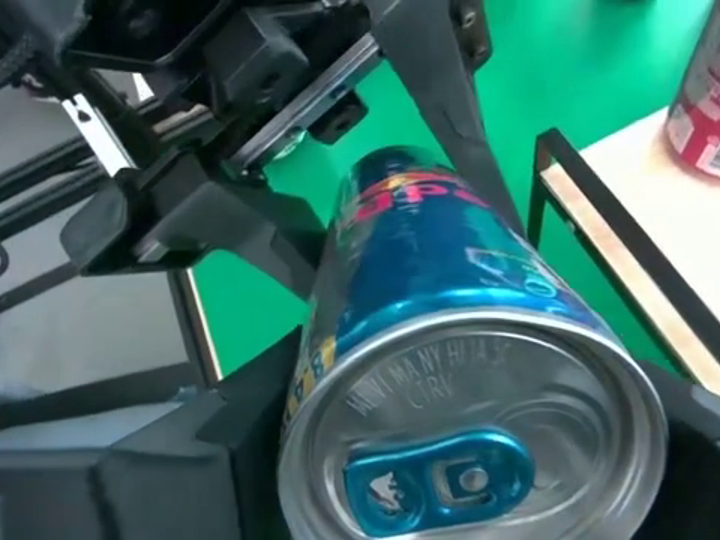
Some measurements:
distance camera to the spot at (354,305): 7.2 centimeters
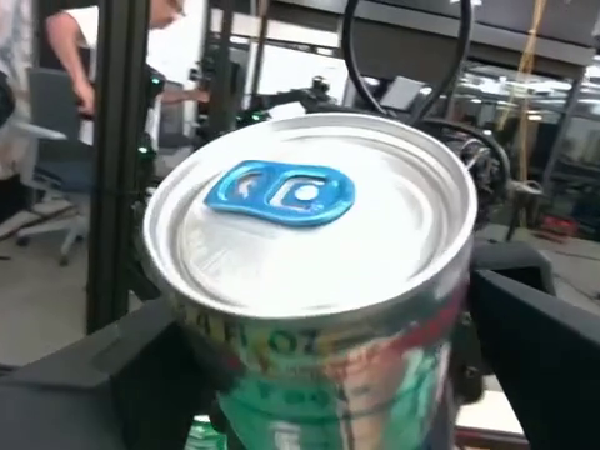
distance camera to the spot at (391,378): 7.2 centimeters
